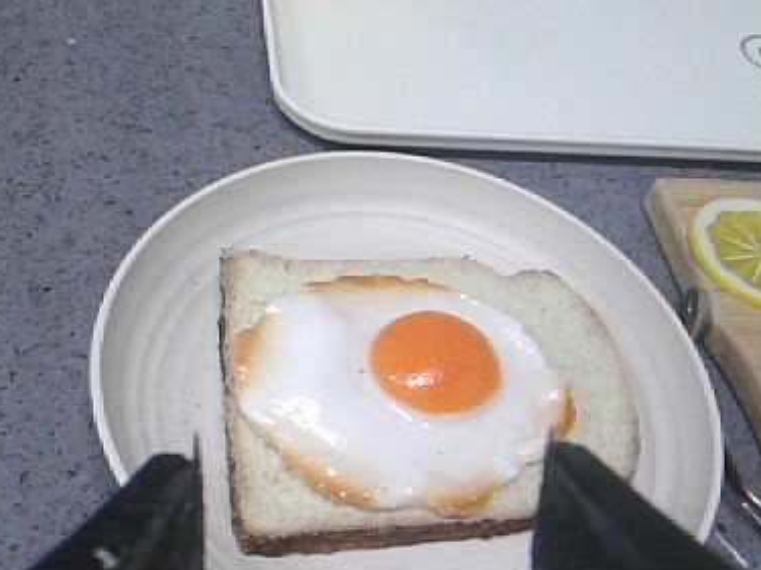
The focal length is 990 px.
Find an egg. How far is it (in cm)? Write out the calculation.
Location: (404, 384)
Edges: (300, 290), (498, 488)
Apparent size = sqrt((498 - 300)^2 + (488 - 290)^2) = 280 px
Actual size: about 9.0 cm
Distance = focal length * actual size / apparent size = 990 * 9.0 / 280 = 31.8 cm
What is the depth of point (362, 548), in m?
0.294
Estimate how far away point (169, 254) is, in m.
0.339
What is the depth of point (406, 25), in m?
0.490
